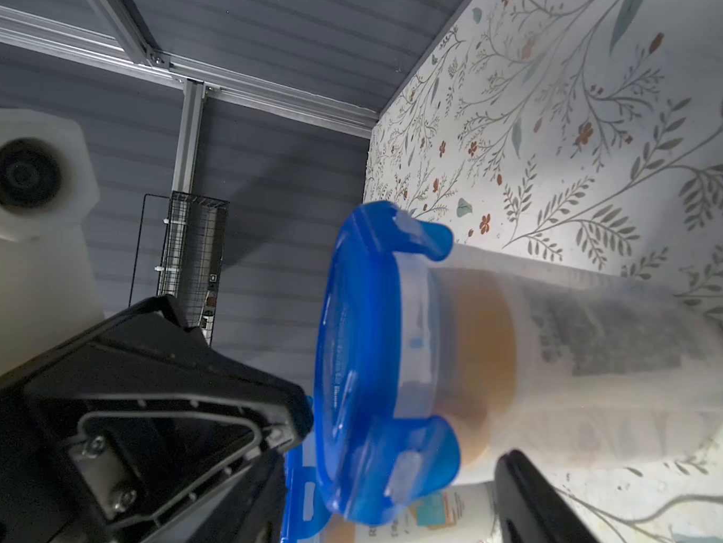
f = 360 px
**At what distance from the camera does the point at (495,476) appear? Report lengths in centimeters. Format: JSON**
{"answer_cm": 8.1}

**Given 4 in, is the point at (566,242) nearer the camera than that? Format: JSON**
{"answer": false}

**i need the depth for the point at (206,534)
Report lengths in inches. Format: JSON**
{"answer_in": 2.9}

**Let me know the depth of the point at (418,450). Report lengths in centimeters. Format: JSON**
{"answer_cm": 8.6}

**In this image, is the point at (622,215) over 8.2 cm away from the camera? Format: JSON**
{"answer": true}

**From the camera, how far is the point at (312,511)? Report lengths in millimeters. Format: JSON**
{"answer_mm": 210}

